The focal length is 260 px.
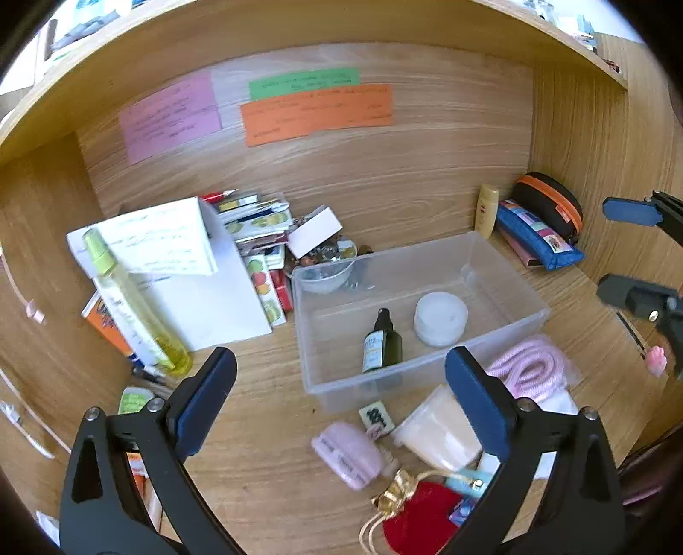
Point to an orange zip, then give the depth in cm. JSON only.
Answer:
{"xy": [548, 204], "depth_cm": 33.6}

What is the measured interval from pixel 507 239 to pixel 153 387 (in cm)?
63.2

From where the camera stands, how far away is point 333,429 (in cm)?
18.2

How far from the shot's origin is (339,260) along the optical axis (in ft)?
1.050

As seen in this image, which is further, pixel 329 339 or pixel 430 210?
pixel 430 210

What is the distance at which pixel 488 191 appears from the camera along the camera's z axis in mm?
392

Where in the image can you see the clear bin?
(503, 278)

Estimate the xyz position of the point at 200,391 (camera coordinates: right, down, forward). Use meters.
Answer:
(-0.048, 0.039, 0.074)

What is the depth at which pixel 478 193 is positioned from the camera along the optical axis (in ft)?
1.442

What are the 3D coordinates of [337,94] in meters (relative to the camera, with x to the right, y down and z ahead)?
(-0.005, -0.243, 0.290)

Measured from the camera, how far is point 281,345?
1.060 feet

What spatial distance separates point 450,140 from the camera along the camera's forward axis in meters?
0.365

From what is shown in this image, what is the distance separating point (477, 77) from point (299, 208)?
0.378 m

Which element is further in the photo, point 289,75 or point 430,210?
point 430,210

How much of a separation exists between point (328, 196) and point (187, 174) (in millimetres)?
213

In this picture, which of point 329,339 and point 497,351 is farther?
point 329,339

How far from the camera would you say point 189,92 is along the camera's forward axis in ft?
0.760

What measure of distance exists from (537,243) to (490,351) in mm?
230

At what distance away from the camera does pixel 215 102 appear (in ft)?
0.834
